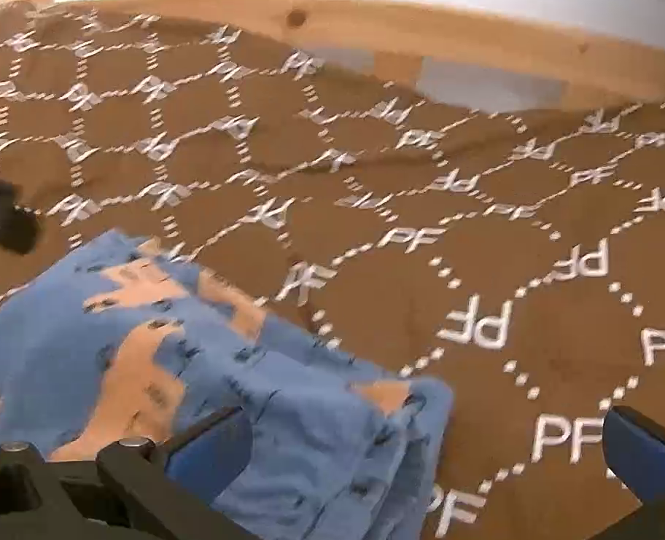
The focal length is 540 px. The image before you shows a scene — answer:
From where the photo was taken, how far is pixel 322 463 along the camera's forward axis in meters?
0.180

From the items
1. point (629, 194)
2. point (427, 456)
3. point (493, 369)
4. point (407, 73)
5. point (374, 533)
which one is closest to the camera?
point (374, 533)

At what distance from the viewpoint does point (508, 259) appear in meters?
0.281

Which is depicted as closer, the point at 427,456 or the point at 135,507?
the point at 135,507

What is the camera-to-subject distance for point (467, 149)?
0.412 m

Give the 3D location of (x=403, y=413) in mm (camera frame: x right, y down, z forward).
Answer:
(28, 59, 219)

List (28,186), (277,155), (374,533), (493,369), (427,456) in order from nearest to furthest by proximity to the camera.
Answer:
1. (374,533)
2. (427,456)
3. (493,369)
4. (28,186)
5. (277,155)

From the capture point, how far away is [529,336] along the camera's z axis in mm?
248

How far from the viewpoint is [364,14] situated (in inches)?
18.98

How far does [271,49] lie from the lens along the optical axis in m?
0.502

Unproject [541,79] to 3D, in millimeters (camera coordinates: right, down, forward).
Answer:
(188, -180, 458)

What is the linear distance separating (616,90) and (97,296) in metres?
0.453

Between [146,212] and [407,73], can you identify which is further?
[407,73]

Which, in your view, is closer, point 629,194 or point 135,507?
point 135,507

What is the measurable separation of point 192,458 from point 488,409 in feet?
0.544

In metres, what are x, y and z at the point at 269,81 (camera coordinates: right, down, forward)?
(-0.062, -0.172, 0.482)

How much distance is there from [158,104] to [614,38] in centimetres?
41.8

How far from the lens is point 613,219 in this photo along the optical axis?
0.282 metres

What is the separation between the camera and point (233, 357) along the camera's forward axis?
222 mm

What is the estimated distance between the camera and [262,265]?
12.48 inches

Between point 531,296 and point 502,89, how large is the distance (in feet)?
0.952

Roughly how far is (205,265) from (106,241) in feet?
0.210

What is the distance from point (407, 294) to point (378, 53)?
30.8cm
